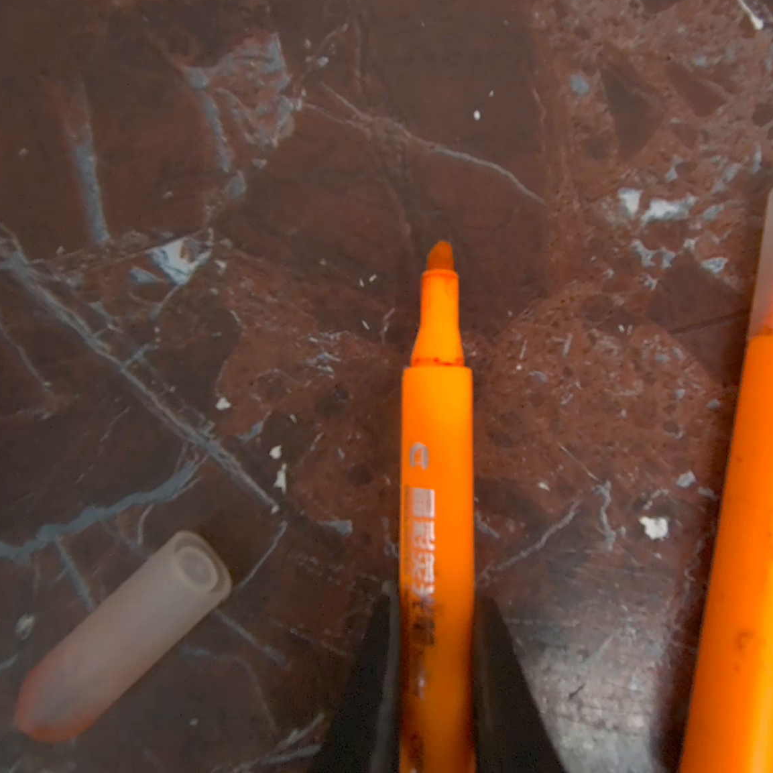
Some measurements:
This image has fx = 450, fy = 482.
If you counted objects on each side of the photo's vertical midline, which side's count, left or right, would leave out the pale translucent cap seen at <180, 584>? right
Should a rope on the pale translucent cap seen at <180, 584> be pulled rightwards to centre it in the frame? yes
